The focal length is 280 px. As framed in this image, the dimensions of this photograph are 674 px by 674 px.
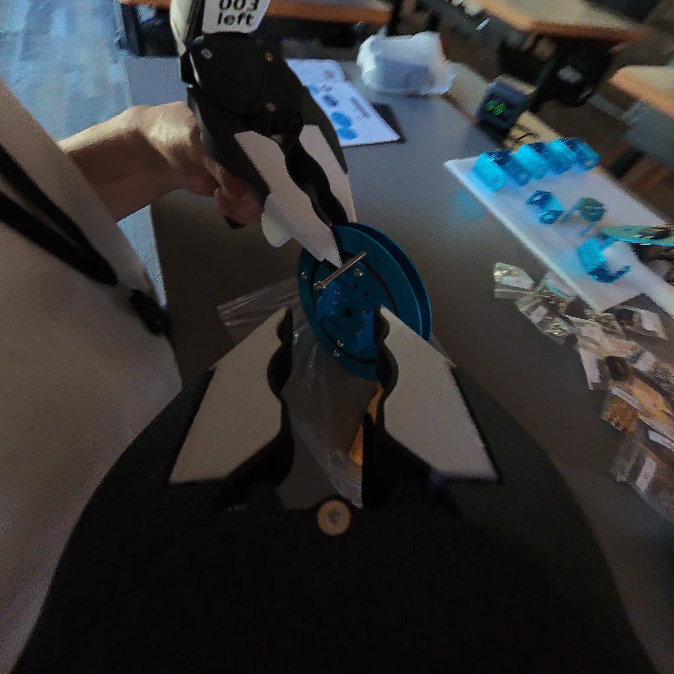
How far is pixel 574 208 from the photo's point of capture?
395mm

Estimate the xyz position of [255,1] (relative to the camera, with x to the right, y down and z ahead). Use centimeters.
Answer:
(-4.7, -19.4, 16.4)

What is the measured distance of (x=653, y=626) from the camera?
188 mm

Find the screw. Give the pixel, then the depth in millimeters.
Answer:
[339, 271], 178 millimeters

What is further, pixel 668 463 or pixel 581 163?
pixel 581 163

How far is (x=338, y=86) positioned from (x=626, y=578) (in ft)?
2.458

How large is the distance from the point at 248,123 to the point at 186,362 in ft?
0.592

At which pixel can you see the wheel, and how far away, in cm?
(401, 288), 16.8 cm

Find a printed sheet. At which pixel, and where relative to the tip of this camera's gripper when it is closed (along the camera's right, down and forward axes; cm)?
(343, 109), offset (1.2, -38.1, 34.0)

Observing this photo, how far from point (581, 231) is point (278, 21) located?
3.305ft

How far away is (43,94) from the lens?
1688 mm

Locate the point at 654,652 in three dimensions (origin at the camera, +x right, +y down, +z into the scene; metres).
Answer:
(0.203, 0.202, 0.181)

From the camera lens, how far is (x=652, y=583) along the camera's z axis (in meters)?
0.200

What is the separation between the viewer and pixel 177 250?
29.4 centimetres

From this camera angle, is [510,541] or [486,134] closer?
[510,541]

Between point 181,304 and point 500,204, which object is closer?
point 181,304

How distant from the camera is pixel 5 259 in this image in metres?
0.116

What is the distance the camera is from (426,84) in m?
0.556

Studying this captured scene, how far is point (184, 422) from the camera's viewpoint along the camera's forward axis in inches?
2.94

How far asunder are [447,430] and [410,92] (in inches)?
28.19
